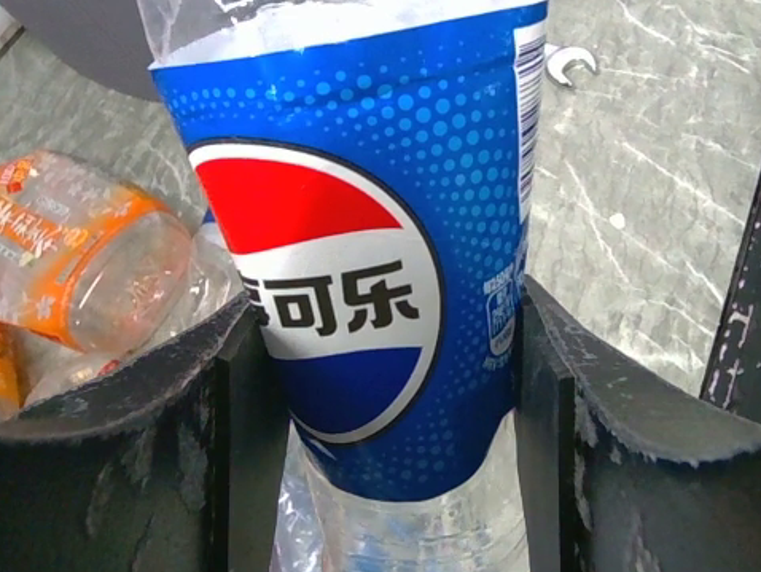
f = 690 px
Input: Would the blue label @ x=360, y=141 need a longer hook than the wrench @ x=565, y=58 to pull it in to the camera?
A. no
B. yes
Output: A. no
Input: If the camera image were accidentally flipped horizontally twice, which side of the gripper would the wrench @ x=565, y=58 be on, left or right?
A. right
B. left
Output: A. right
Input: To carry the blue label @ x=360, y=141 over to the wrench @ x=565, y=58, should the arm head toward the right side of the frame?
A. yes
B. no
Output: A. yes
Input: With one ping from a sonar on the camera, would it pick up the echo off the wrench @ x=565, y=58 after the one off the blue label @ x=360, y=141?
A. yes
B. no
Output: A. yes
